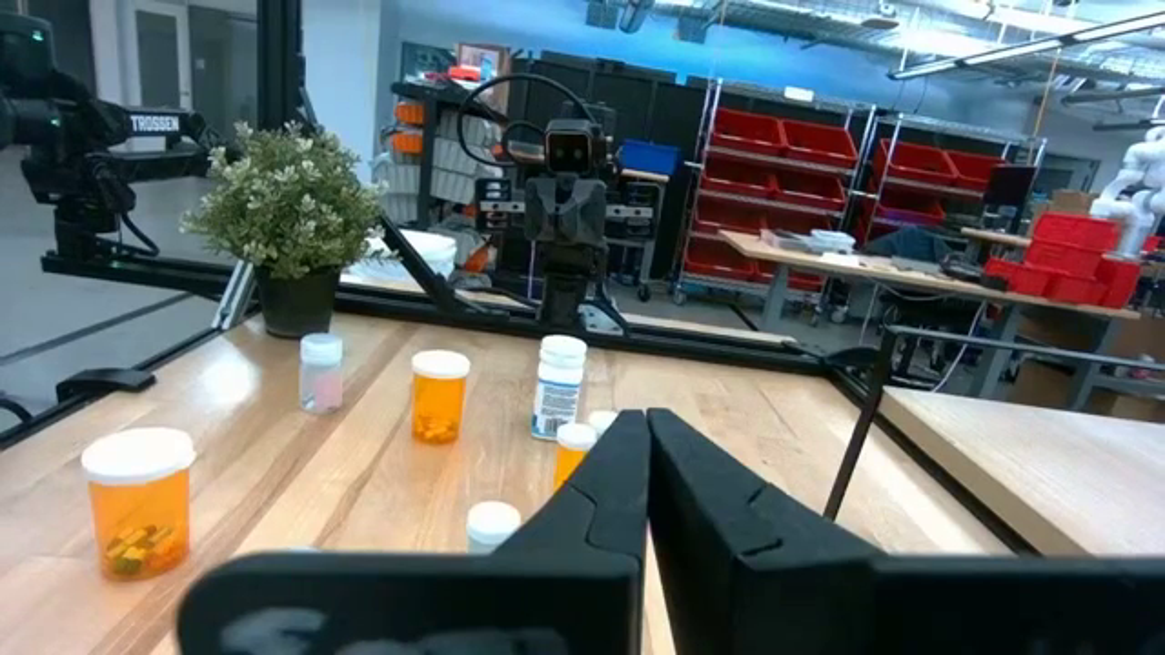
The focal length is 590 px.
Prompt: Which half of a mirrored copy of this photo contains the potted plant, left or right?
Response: right

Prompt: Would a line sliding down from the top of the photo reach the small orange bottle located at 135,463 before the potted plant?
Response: no

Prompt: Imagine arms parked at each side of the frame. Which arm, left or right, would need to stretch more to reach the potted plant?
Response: right

